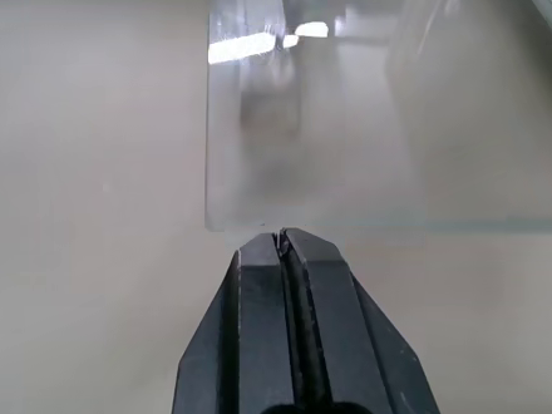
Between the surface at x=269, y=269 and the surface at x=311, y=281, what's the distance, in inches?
0.3 inches

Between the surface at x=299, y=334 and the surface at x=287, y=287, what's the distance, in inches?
0.4 inches

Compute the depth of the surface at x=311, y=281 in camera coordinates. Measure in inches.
2.9 inches

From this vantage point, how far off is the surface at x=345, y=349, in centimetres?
6.4 centimetres

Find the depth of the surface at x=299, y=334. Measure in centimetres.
6.8 centimetres

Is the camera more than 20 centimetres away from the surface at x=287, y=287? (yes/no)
no

